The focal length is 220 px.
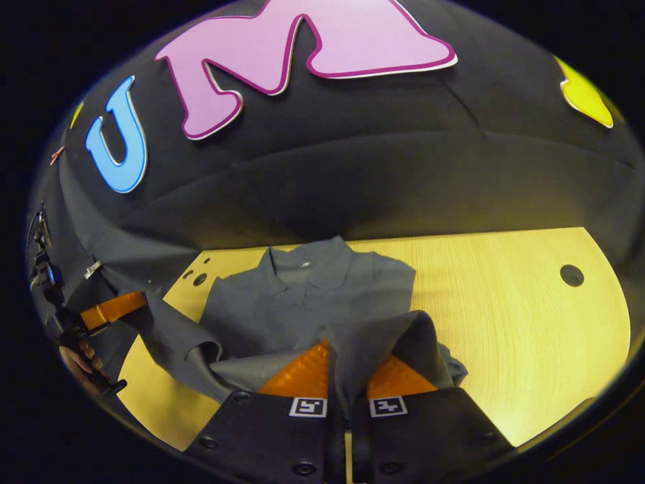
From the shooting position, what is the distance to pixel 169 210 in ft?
1.438

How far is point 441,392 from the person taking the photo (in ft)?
0.184

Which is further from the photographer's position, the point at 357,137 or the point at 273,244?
the point at 273,244

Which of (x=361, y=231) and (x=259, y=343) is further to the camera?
(x=361, y=231)

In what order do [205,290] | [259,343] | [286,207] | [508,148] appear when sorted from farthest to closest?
[205,290] → [286,207] → [259,343] → [508,148]

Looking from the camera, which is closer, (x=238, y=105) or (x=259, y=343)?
(x=238, y=105)

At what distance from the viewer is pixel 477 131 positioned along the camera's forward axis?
0.169 meters

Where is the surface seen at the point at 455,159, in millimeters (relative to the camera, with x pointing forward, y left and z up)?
(215, -164, 120)

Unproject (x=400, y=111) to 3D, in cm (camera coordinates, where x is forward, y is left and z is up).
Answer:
(18.0, -8.0, 16.0)

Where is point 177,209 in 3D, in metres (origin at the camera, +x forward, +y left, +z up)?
(0.427, 0.349, 0.090)

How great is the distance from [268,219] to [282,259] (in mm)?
108

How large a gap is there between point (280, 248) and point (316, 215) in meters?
0.179

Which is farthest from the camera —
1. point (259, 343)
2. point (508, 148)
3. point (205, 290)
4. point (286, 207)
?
point (205, 290)

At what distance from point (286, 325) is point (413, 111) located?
0.369 metres

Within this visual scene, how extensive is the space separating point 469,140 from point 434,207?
0.140m

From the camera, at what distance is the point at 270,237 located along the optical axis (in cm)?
48.6

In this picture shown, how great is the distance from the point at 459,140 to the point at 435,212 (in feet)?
0.493

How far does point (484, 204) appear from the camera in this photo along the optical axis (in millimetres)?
266

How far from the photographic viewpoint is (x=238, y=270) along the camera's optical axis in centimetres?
51.9

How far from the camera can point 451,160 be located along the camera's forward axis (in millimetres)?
219

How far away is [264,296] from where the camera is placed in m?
0.388

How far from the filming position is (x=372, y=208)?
0.336 meters

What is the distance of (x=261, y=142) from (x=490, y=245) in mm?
416
